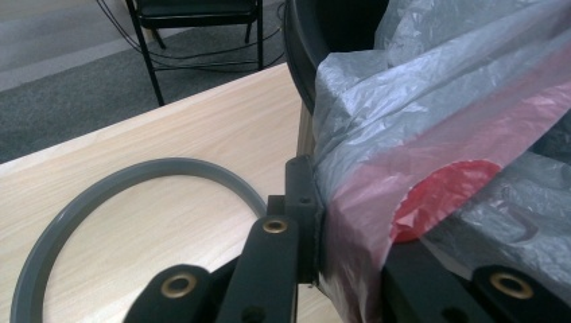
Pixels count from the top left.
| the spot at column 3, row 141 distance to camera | 1.11 metres |
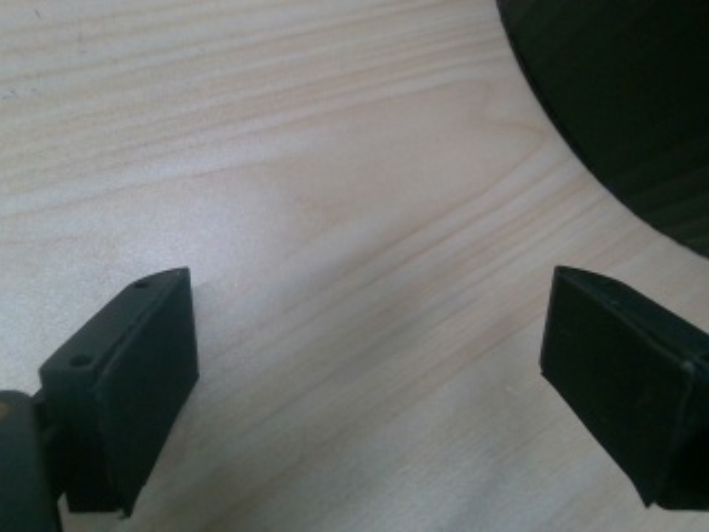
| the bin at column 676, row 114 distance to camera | 0.13 metres |
